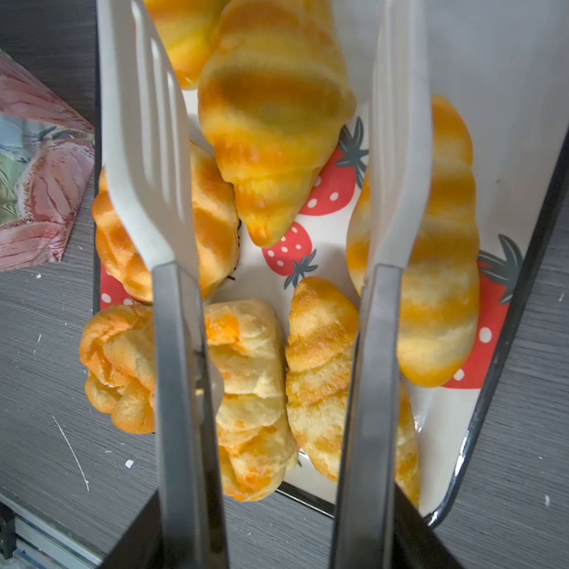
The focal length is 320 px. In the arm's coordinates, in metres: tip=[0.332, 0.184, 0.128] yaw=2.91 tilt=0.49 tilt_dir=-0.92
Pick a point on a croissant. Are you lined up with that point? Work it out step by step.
Croissant: at (273, 113)
Spot straight below the gripper: (330, 371)
Offset right in the picture: about -0.026 m
Offset up in the picture: about 0.114 m
Picture right, in the arm's axes = (cos(yaw), sin(yaw)) = (cos(2.91), sin(2.91)) = (-0.973, 0.230)
Picture up, in the arm's axes = (-sin(yaw), cos(yaw)) = (-0.230, -0.973)
Move = offset right * picture right + offset up * picture up = -0.026 * (-0.973, 0.230) + 0.114 * (-0.230, -0.973) = (-0.001, -0.117) m
Goal = tip + move = (0.332, 0.184) + (-0.001, -0.117) = (0.331, 0.067) m
Distance to move = sqrt((-0.001)^2 + (-0.117)^2) = 0.117 m
Lined up (within 0.02 m)? 0.117 >= 0.02, so no
